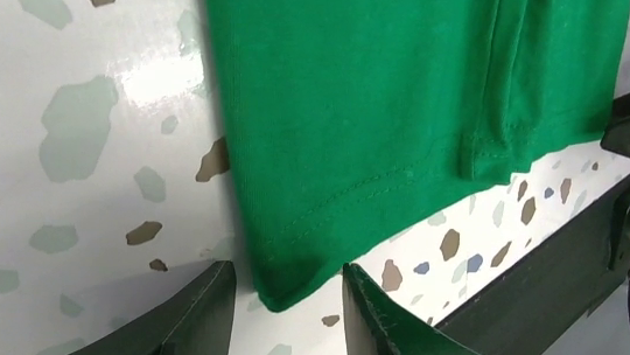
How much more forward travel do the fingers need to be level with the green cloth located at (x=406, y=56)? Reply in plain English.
In the gripper's forward direction, the gap from the tips to the green cloth located at (x=406, y=56) measures 2.5 in.
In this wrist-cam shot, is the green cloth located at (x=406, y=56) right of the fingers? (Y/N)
Y
